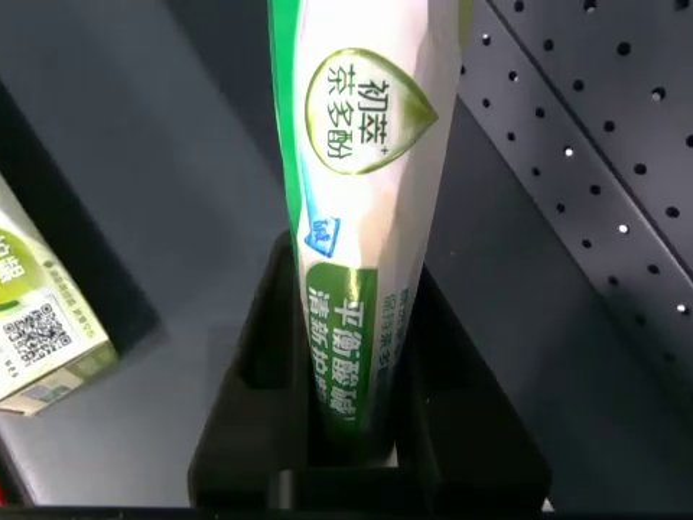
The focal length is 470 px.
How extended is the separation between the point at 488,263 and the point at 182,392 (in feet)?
0.55

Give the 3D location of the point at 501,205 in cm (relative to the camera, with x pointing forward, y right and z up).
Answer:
(27.6, 8.7, 3.1)

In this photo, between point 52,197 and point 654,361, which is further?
point 654,361

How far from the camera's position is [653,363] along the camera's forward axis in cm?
27.2

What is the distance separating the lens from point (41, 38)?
0.22m

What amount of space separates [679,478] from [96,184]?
12.87 inches

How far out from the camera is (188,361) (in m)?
0.20

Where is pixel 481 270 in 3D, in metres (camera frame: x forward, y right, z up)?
(0.259, 0.071, -0.006)

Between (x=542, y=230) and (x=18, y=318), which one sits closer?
(x=18, y=318)

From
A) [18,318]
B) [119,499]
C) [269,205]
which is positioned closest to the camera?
[18,318]

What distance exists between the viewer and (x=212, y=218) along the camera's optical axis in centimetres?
21.7

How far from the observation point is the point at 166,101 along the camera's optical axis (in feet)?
0.74

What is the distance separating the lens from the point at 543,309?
0.26 m

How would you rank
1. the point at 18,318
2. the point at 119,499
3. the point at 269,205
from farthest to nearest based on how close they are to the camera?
the point at 269,205
the point at 119,499
the point at 18,318

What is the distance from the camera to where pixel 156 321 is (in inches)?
7.74

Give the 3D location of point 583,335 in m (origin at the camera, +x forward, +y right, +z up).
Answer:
(0.268, 0.129, -0.041)

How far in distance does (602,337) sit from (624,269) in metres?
0.04

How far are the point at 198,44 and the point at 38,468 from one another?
0.21 m

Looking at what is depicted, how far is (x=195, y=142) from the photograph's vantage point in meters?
0.23

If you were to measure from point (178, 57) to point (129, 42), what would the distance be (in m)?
0.03

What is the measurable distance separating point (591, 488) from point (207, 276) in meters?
0.21

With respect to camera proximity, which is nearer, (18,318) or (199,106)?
(18,318)

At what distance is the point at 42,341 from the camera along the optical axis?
0.451 ft
